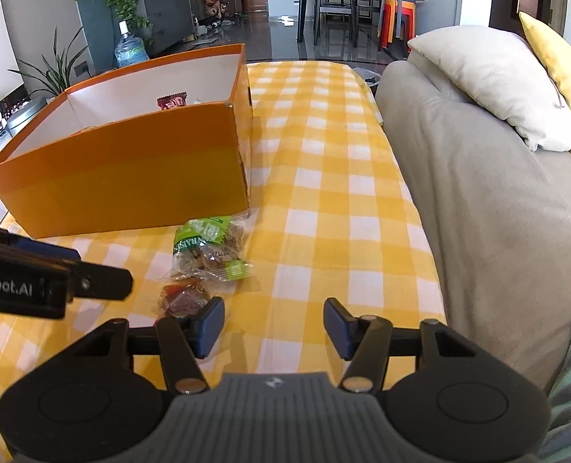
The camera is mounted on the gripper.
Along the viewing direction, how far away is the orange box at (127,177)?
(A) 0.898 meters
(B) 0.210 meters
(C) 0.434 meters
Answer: B
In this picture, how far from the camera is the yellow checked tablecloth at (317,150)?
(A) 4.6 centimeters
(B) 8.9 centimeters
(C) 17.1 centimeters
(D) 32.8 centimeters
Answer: D
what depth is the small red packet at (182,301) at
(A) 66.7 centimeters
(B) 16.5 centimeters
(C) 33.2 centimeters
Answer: B
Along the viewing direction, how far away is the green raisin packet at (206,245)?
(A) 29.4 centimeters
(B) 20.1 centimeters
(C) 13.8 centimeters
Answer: B
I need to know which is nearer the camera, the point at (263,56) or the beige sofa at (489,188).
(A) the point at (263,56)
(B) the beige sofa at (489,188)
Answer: B
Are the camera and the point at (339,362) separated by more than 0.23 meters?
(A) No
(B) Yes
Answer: A
